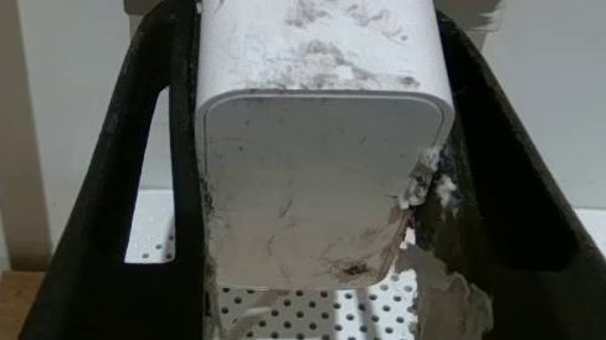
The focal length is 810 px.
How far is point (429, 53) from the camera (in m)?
0.09
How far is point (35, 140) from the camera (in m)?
0.22
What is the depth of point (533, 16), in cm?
19.2
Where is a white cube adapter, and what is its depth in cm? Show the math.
Position in the image: (324, 104)
Opposite edges: (199, 60), (442, 60)
Span in pixels = 442 - 199 = 243 px
Actual span: about 2.8 cm
Distance from the camera = focal length * actual span / span in pixels = 810 * 2.8 / 243 = 9.3 cm
